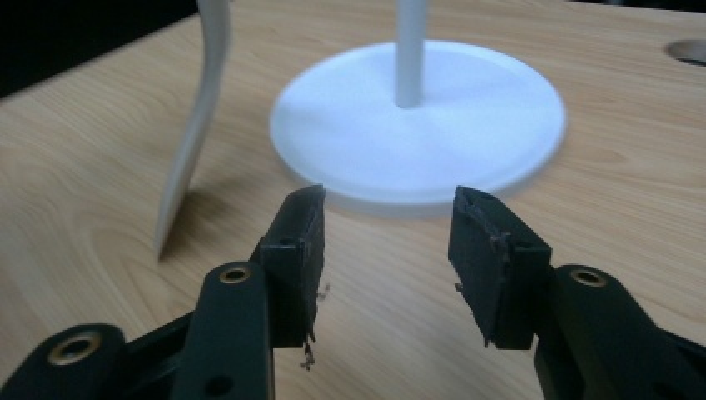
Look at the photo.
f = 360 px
- Looking at this photo, is point column 112, row 270 farther from the camera than point column 457, row 74? Yes or no?
= no
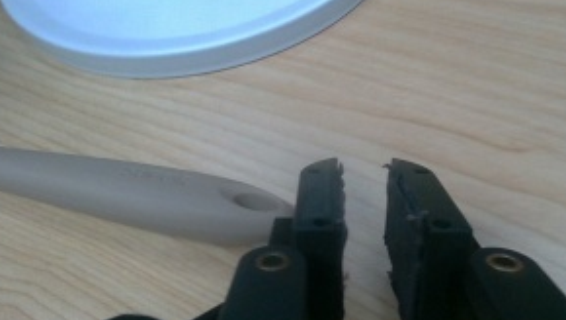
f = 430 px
- Looking at this photo, is point column 426, row 295 farther from the camera than point column 399, row 57? Yes or no?
= no
